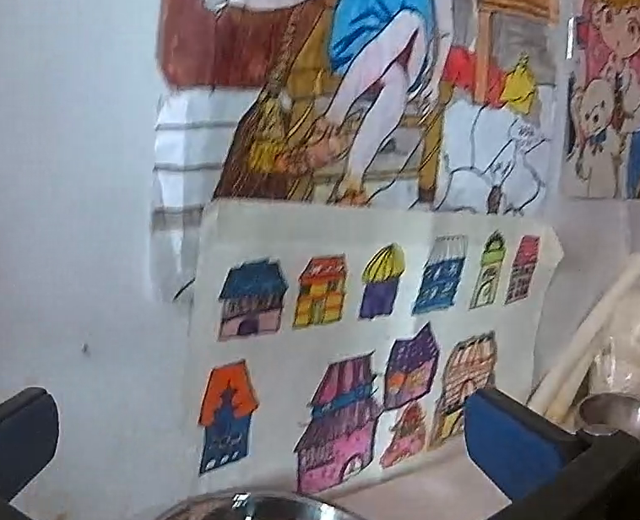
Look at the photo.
Seen from the camera, the spot at (326,475) lies at a depth of 47.7 cm.
From the camera's viewpoint, the farther of the spot at (290,121) and the spot at (412,239) is the spot at (412,239).
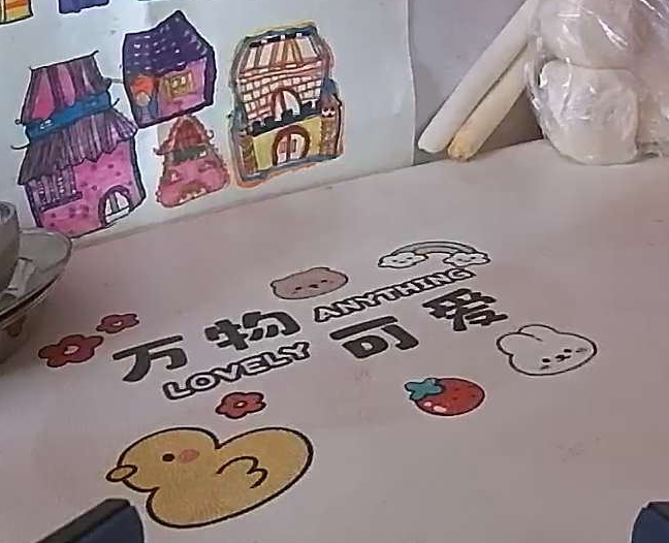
Seen from the camera, the spot at (626,30) lies at a depth of 50.0 cm.
From the camera's viewpoint, the farther of the spot at (352,4) and the spot at (540,392) is the spot at (352,4).
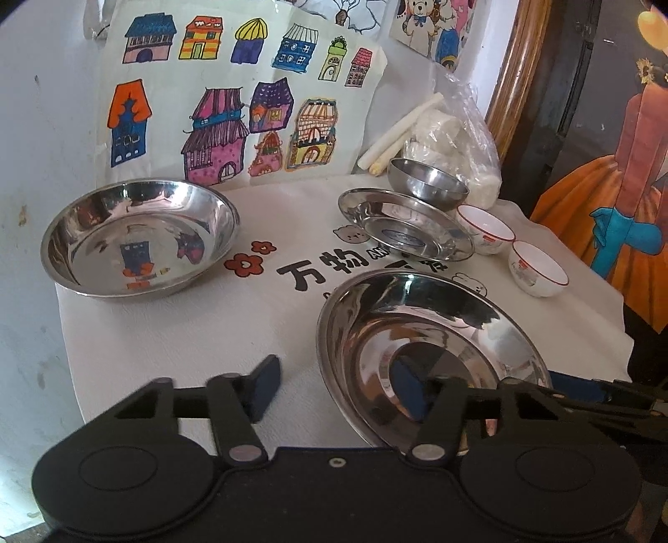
Seen from the camera, the spot at (213,44) lies at a depth of 21.5 cm.
From the camera's viewpoint, the farther of the spot at (486,344) and the spot at (443,405) is the spot at (486,344).
